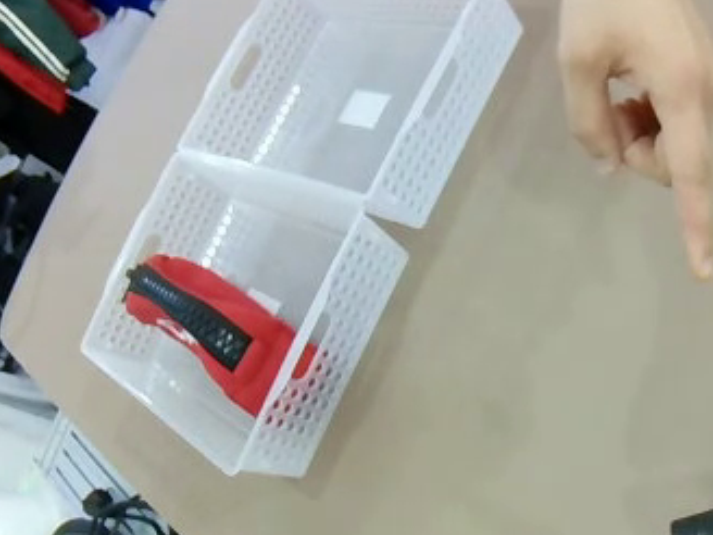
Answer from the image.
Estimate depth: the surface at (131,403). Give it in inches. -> Roughly 30.9 in from the viewpoint.
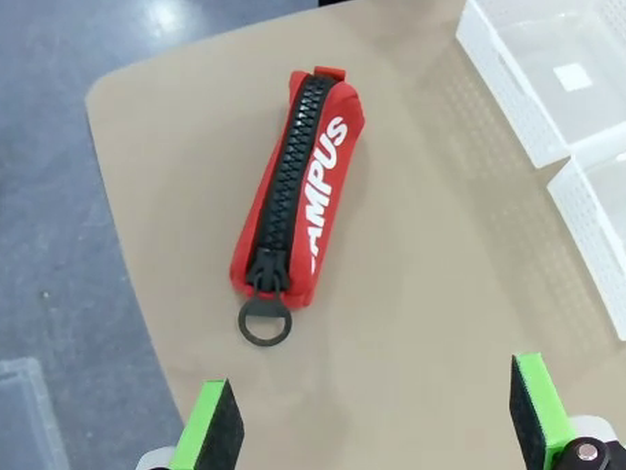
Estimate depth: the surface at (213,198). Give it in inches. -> Roughly 18.6 in from the viewpoint.
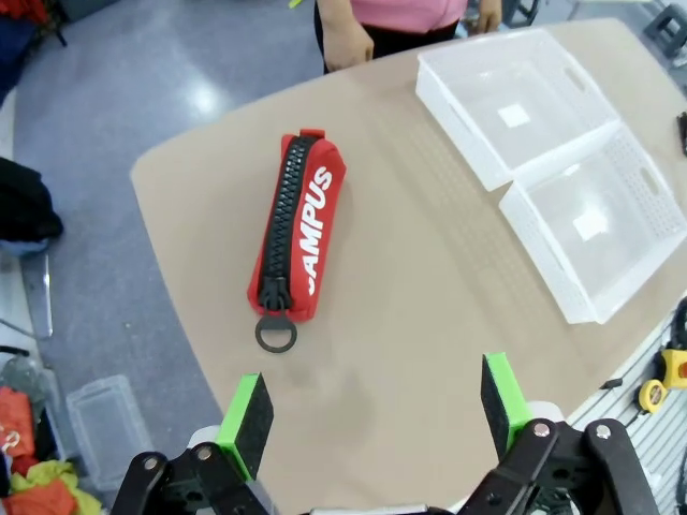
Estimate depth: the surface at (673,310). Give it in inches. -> Roughly 25.1 in from the viewpoint.
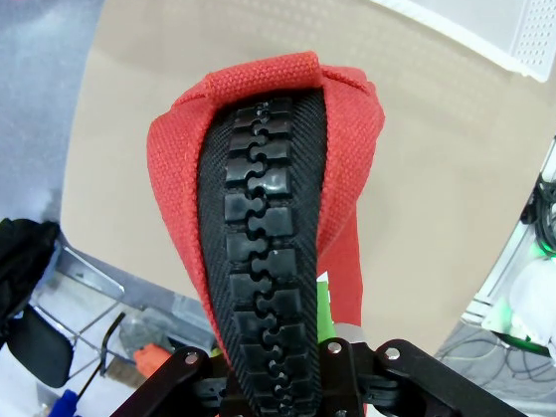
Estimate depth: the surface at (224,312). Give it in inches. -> Roughly 2.9 in from the viewpoint.
